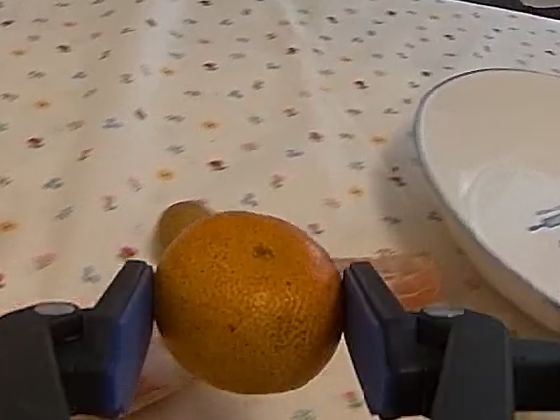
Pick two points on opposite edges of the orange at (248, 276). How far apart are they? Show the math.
True size ~ 3.8 cm
Edges: (248, 212), (248, 393)
Size in pixels = 393 - 212 = 181 px
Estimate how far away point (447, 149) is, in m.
0.336
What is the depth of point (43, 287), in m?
0.249
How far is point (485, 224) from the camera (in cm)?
31.9
